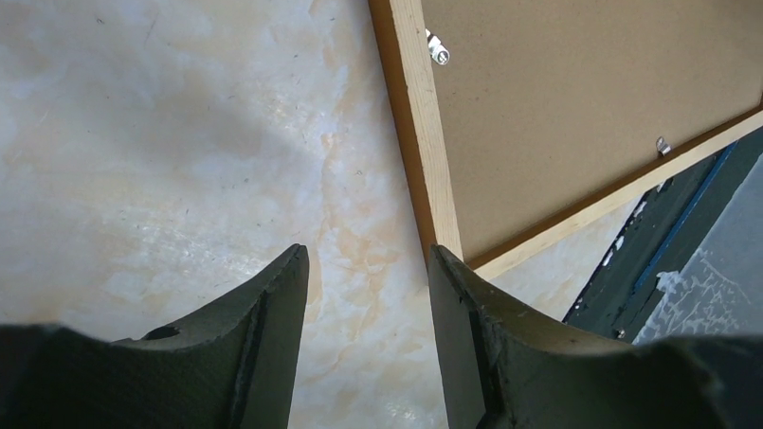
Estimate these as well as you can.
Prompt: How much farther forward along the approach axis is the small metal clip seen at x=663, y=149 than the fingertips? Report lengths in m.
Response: 0.143 metres

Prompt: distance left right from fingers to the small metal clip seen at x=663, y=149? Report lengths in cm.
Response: right: 22.0 centimetres

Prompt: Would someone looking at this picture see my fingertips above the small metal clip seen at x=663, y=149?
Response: no

